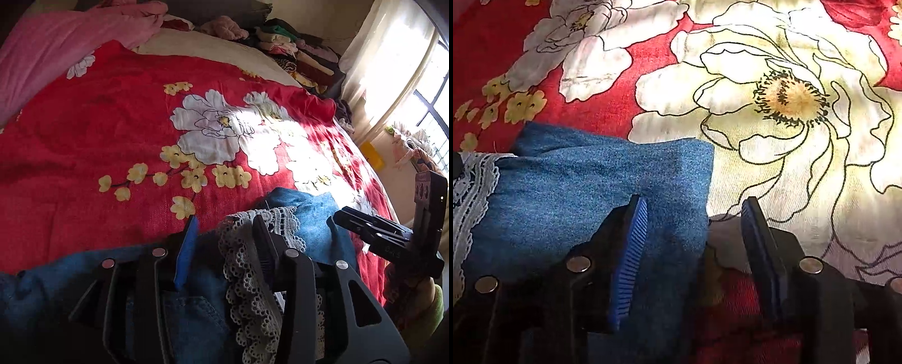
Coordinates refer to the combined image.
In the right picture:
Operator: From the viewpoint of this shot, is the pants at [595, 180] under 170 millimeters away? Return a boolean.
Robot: True
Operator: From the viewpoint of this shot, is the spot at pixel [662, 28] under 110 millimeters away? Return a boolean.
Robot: False
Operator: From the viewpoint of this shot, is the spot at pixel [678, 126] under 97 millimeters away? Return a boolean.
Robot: False
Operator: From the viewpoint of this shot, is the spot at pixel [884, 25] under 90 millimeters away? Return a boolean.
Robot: False
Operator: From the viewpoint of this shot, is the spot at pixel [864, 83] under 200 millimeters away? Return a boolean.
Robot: True
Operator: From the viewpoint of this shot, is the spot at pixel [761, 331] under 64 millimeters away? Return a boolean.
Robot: False
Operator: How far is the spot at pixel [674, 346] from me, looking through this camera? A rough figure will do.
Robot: 103 millimeters
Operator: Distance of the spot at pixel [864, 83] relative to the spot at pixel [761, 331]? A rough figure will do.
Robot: 138 millimeters
